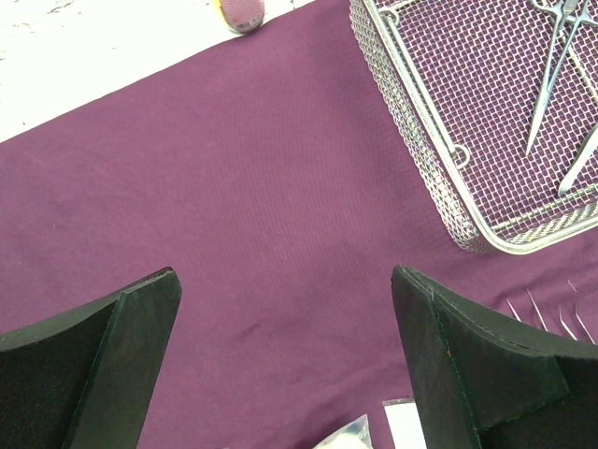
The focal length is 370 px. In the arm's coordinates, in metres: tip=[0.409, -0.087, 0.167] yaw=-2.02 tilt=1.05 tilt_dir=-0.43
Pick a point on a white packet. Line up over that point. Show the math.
White packet: pixel (353, 435)
Where the gripper would land: (299, 284)
Error right in the picture ≈ 0.038 m
Error up in the picture ≈ -0.107 m
Picture right, in the arm's axes = (cos(yaw), sin(yaw)) = (cos(-2.02), sin(-2.02)) = (-0.434, -0.901)
Picture up, in the arm's axes = (-sin(yaw), cos(yaw)) = (0.901, -0.434)
Move = error right × picture right + error up × picture up = 0.038 × (-0.434, -0.901) + (-0.107) × (0.901, -0.434) = (-0.113, 0.012) m
New position = tip + move = (0.409, -0.087) + (-0.113, 0.012) = (0.296, -0.075) m
Distance to move = √((-0.113)² + 0.012²) = 0.114 m
Lined up already (within 0.02 m)? 0.114 ≥ 0.02, so no
